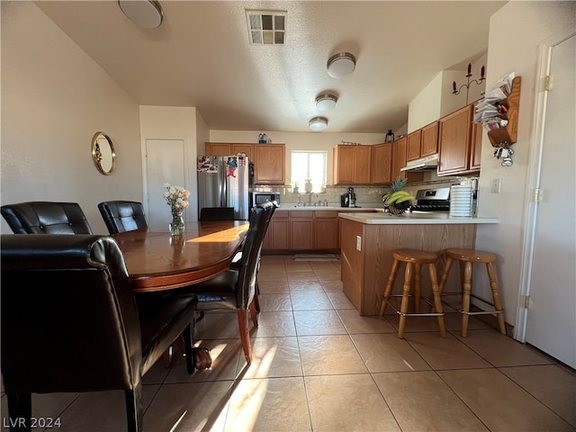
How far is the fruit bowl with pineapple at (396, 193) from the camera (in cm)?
205.1
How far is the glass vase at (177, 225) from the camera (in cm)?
170.2
